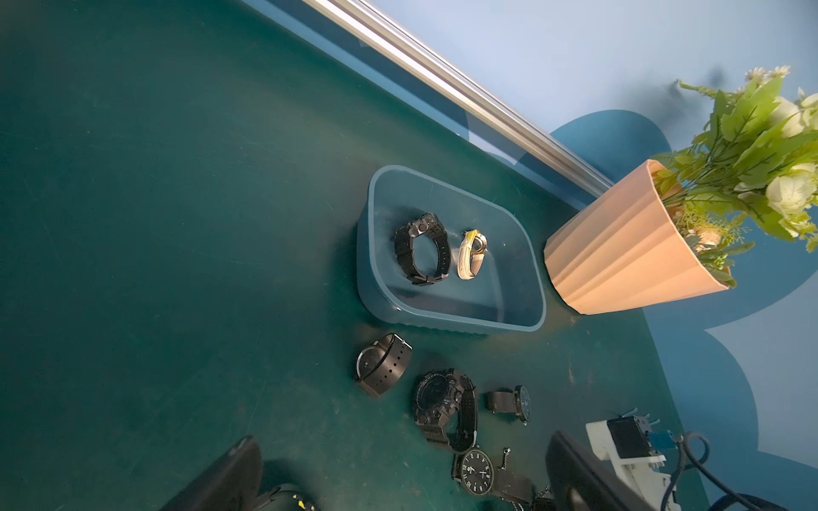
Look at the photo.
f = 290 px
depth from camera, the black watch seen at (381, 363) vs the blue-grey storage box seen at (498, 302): closer
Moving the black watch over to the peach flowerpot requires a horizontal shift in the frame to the right.
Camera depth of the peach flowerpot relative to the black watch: farther.
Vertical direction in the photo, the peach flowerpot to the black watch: down.
